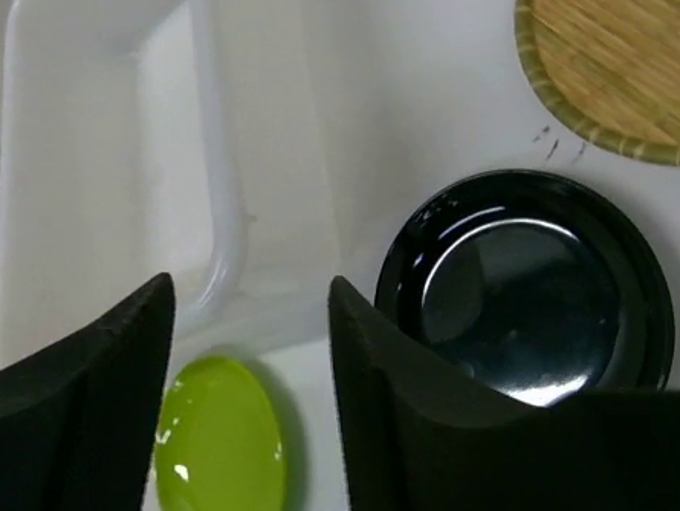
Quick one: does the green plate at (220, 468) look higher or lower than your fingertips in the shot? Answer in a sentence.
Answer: In the shot, the green plate at (220, 468) appears lower than the fingertips.
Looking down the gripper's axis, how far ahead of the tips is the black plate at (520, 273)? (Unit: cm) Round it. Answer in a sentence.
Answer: In the gripper's forward direction, the gap from the tips to the black plate at (520, 273) measures 9 cm.
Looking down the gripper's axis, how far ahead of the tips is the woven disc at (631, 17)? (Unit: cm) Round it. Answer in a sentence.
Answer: In the gripper's forward direction, the gap from the tips to the woven disc at (631, 17) measures 17 cm.
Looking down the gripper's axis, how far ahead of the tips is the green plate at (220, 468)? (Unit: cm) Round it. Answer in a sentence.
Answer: In the gripper's forward direction, the gap from the tips to the green plate at (220, 468) measures 6 cm.
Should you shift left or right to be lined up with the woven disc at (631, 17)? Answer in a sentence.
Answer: Aligning the TCP with the woven disc at (631, 17) requires a shift to the right.
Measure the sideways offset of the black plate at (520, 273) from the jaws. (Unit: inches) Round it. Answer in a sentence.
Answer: With respect to the gripper tips, the lateral displacement of the black plate at (520, 273) is 5 in to the right.
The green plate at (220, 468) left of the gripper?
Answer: yes
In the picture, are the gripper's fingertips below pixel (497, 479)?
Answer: No.
